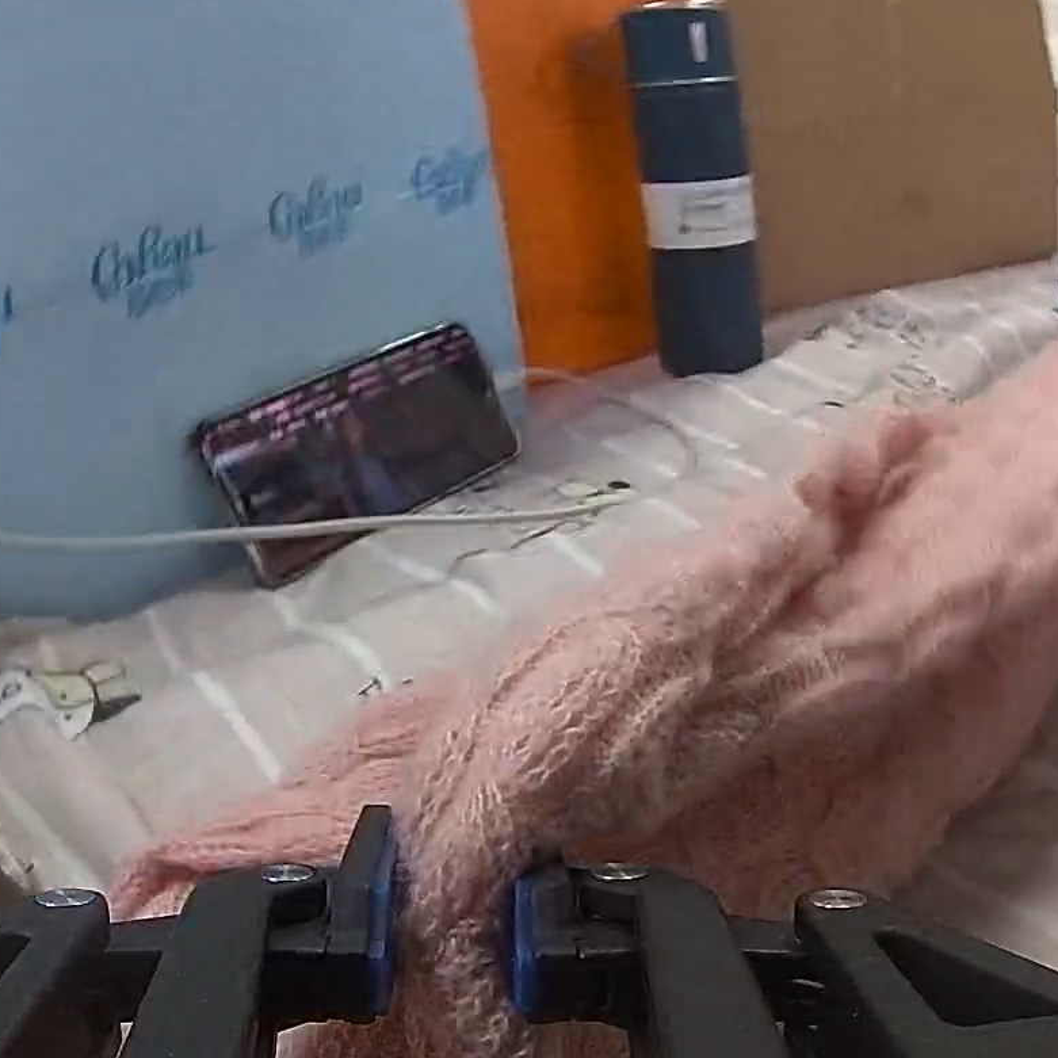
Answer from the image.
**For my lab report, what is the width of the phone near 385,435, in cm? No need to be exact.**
About 7 centimetres

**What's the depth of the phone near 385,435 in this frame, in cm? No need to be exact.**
About 44 centimetres

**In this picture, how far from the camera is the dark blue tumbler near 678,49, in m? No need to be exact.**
About 0.48 metres

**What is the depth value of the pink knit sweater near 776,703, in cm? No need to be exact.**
About 14 centimetres

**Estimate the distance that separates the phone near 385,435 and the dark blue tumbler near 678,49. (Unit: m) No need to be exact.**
About 0.27 metres

